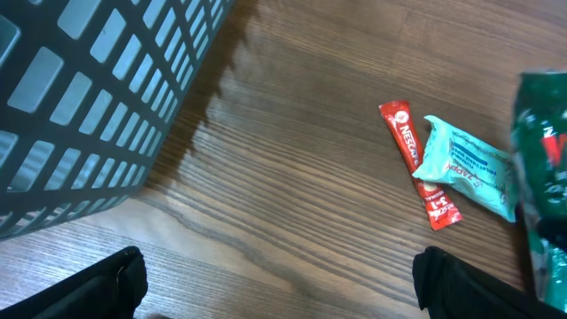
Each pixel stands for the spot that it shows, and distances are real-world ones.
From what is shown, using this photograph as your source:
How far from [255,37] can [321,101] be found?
0.11 m

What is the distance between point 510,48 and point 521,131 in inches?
6.63

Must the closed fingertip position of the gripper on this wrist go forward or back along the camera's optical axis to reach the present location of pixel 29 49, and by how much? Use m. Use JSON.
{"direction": "forward", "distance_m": 0.018}

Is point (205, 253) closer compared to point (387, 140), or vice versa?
point (205, 253)

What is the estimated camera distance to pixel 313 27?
13.92 inches

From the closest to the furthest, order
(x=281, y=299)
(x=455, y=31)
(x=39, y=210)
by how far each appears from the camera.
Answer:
(x=39, y=210) < (x=281, y=299) < (x=455, y=31)

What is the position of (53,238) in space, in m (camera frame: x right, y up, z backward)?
(-0.245, -0.083, -0.301)

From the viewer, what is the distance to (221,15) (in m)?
0.31

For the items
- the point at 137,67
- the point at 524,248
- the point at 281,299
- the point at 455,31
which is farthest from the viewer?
the point at 455,31

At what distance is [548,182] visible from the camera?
0.814ft

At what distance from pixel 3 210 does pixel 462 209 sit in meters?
0.39

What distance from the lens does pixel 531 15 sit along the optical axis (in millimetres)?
373

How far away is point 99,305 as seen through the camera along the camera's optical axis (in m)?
0.07

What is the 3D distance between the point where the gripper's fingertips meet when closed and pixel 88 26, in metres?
0.14

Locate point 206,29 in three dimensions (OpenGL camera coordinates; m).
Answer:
(-0.078, 0.131, -0.286)

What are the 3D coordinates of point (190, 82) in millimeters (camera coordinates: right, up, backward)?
(-106, 86, -319)

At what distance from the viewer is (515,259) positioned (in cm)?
32.3

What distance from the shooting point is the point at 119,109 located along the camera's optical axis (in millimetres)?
197

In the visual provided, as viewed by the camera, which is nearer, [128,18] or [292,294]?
[128,18]

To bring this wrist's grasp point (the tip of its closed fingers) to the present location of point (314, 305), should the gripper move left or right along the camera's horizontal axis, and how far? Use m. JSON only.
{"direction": "right", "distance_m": 0.033}

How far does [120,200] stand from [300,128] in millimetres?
201

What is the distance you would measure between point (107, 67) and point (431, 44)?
1.177 ft

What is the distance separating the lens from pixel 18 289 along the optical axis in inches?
11.51

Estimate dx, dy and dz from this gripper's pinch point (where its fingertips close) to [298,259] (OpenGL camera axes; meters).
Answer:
(0.015, -0.073, -0.216)

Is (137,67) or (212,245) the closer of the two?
(137,67)

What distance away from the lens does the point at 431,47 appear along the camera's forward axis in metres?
0.36

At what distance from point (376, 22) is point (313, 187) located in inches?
8.75
